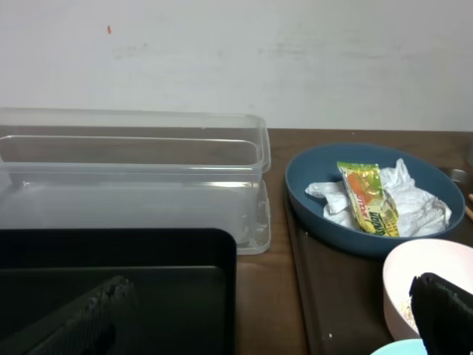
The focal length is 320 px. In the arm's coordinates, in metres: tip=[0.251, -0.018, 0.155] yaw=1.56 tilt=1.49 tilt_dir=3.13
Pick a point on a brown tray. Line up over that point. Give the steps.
Brown tray: at (339, 275)
Where the gripper would land: below the picture
Error right in the picture: about 0.077 m
Error up in the picture: about 0.158 m
Picture right, in the arm's axes = (cos(yaw), sin(yaw)) = (cos(1.56), sin(1.56)) = (0.011, 1.000)
Picture up, in the arm's axes = (-sin(yaw), cos(yaw)) = (-1.000, 0.011)
Move = error right * picture right + error up * picture up = 0.077 * (0.011, 1.000) + 0.158 * (-1.000, 0.011) = (-0.157, 0.079) m
New position = tip + move = (0.251, -0.018) + (-0.157, 0.079) = (0.094, 0.061) m
Distance to move = sqrt((-0.157)^2 + 0.079^2) = 0.176 m
Already lined up (within 0.02 m)? 0.176 >= 0.02, so no
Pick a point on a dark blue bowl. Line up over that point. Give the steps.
Dark blue bowl: at (312, 167)
Where the gripper would land: below the picture
Error right in the picture: about 0.064 m
Error up in the picture: about 0.320 m
Picture right, in the arm's axes = (cos(yaw), sin(yaw)) = (cos(1.56), sin(1.56)) = (0.011, 1.000)
Picture up, in the arm's axes = (-sin(yaw), cos(yaw)) = (-1.000, 0.011)
Move = error right * picture right + error up * picture up = 0.064 * (0.011, 1.000) + 0.320 * (-1.000, 0.011) = (-0.319, 0.068) m
New position = tip + move = (0.251, -0.018) + (-0.319, 0.068) = (-0.068, 0.050) m
Distance to move = sqrt((-0.319)^2 + 0.068^2) = 0.326 m
Already lined up (within 0.02 m)? 0.326 >= 0.02, so no
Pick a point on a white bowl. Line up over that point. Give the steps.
White bowl: at (440, 257)
Where the gripper would land: below the picture
Error right in the picture: about 0.163 m
Error up in the picture: about 0.151 m
Picture right, in the arm's axes = (cos(yaw), sin(yaw)) = (cos(1.56), sin(1.56)) = (0.011, 1.000)
Picture up, in the arm's axes = (-sin(yaw), cos(yaw)) = (-1.000, 0.011)
Move = error right * picture right + error up * picture up = 0.163 * (0.011, 1.000) + 0.151 * (-1.000, 0.011) = (-0.149, 0.165) m
New position = tip + move = (0.251, -0.018) + (-0.149, 0.165) = (0.102, 0.147) m
Distance to move = sqrt((-0.149)^2 + 0.165^2) = 0.222 m
Already lined up (within 0.02 m)? 0.222 >= 0.02, so no
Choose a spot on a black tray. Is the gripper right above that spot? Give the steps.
Black tray: at (23, 270)
Where the gripper would land: below the picture
Error right in the picture: about -0.223 m
Error up in the picture: about 0.147 m
Picture right, in the arm's axes = (cos(yaw), sin(yaw)) = (cos(1.56), sin(1.56)) = (0.011, 1.000)
Picture up, in the arm's axes = (-sin(yaw), cos(yaw)) = (-1.000, 0.011)
Move = error right * picture right + error up * picture up = -0.223 * (0.011, 1.000) + 0.147 * (-1.000, 0.011) = (-0.149, -0.221) m
New position = tip + move = (0.251, -0.018) + (-0.149, -0.221) = (0.102, -0.239) m
Distance to move = sqrt((-0.149)^2 + (-0.221)^2) = 0.267 m
Lined up (within 0.02 m)? 0.267 >= 0.02, so no
